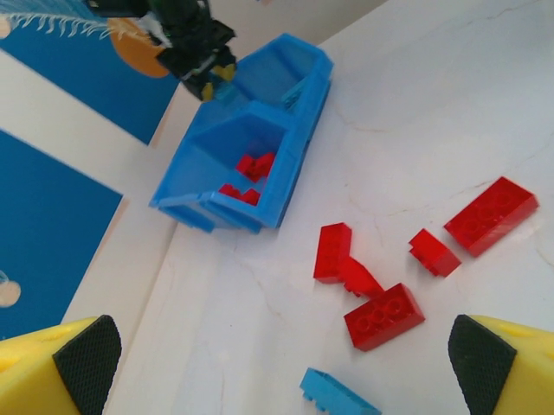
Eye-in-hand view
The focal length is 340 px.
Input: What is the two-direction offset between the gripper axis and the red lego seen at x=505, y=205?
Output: right by 180mm, then down by 44mm
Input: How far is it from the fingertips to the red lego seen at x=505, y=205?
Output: 256mm
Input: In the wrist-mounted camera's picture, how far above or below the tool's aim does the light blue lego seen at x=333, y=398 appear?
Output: down by 192mm
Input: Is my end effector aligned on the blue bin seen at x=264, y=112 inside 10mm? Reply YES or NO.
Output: NO
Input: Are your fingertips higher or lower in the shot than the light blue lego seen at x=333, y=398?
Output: higher
